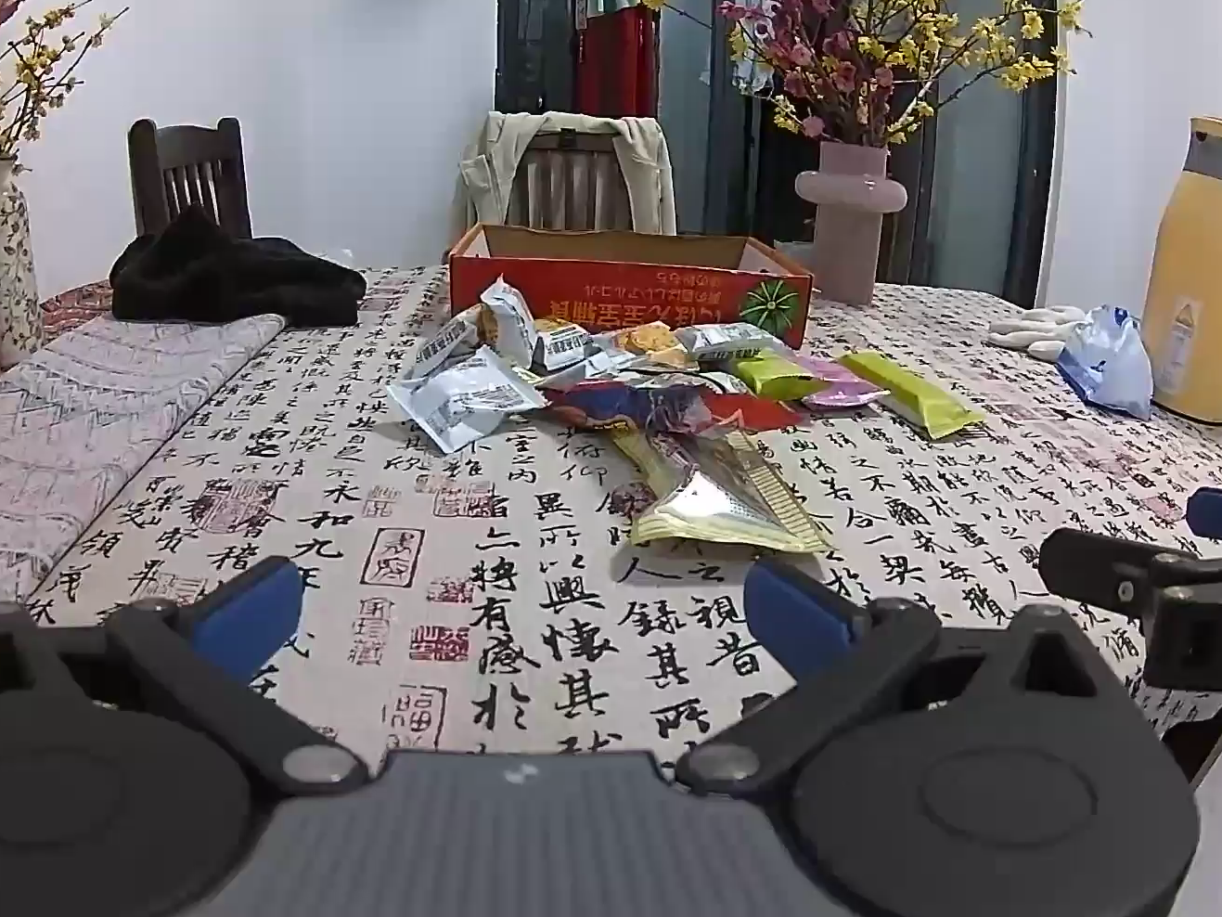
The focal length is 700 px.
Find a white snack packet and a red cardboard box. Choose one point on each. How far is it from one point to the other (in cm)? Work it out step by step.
White snack packet: at (460, 406), depth ≈ 41.0 cm
Red cardboard box: at (599, 279), depth ≈ 59.0 cm
Offset in the image plane ≈ 14.6 cm
Depth offset = 59.0 − 41.0 = 18.0 cm
Total distance = √(offset in the image plane² + depth offset²) = √(14.6² + 18.0²) = 23.2 cm
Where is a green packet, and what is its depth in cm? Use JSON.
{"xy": [919, 401], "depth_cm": 44.1}
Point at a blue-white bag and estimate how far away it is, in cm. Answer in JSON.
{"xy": [1104, 364], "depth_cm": 50.2}
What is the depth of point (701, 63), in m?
2.268
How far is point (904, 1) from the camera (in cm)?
60.1
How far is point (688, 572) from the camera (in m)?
0.292
